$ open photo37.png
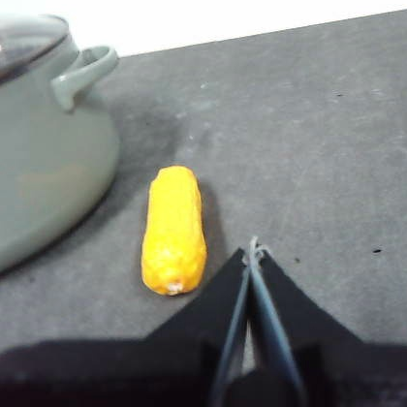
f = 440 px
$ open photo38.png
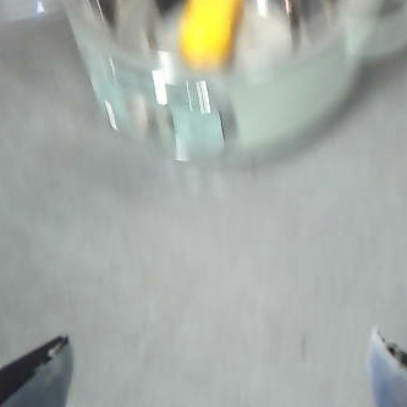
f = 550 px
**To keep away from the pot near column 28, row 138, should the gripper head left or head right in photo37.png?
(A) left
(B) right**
(B)

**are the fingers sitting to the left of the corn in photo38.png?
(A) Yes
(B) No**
(B)

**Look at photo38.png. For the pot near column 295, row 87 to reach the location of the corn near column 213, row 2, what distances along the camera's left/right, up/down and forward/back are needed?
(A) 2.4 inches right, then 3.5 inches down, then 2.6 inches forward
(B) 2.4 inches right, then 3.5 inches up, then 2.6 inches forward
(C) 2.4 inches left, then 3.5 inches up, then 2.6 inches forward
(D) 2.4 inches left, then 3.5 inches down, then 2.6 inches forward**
(C)

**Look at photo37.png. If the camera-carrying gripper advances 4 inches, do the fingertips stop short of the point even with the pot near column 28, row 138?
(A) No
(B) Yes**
(B)

